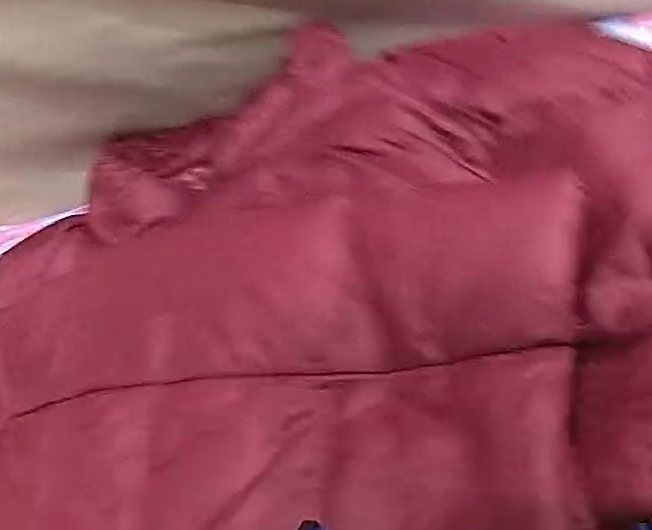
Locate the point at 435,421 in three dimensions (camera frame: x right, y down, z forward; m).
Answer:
(0.024, 0.034, 0.128)

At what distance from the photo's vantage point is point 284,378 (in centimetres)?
15.1

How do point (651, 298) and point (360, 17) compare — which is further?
point (360, 17)

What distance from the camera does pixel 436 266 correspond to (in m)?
0.139

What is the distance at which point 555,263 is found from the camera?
127mm

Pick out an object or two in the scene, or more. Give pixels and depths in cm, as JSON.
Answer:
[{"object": "jacket", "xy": [330, 393], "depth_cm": 14.4}]

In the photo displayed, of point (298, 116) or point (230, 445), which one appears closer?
point (230, 445)

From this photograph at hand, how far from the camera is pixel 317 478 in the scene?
0.132 meters

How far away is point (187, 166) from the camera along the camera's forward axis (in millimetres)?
278

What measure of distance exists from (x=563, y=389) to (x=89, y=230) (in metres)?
0.253

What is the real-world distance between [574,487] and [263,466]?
0.239 ft

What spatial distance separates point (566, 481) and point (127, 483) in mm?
115

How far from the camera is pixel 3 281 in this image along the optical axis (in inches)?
12.11

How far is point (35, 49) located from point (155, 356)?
0.219 meters

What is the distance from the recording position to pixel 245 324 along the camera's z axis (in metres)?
0.159

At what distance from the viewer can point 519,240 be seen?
0.132m

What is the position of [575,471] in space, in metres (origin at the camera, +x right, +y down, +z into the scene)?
(0.051, 0.042, 0.110)
